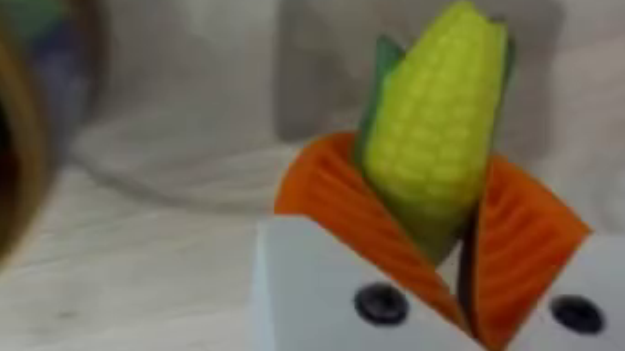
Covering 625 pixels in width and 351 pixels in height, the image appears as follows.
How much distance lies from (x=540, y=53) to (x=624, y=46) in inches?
1.23

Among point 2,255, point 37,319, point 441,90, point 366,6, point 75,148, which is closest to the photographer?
point 441,90

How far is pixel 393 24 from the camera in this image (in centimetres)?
27.1

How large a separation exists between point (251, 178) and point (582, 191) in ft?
0.47

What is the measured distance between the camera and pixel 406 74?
18.3 cm

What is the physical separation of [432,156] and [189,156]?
0.476 feet

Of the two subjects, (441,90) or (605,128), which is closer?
(441,90)

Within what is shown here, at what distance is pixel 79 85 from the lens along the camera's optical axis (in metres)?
0.24

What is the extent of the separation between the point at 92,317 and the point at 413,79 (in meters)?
0.23

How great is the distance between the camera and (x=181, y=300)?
32.8 cm

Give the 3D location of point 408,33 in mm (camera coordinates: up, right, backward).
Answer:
(57, 38, -273)

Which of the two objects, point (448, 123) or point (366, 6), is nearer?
point (448, 123)

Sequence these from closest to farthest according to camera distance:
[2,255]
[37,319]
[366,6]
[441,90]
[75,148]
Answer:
[441,90] < [2,255] < [366,6] < [75,148] < [37,319]

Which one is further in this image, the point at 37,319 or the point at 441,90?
the point at 37,319

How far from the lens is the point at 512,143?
292 millimetres

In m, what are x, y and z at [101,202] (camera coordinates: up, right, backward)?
(-0.013, -0.100, -0.307)

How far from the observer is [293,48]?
0.28 meters

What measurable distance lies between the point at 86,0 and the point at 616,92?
21.9cm

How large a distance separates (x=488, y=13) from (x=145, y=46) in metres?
0.14

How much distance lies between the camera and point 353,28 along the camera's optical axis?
10.70 inches

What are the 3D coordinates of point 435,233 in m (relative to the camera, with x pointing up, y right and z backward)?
(-0.016, 0.033, -0.185)

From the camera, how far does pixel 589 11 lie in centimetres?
26.8

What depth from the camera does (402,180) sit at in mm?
182
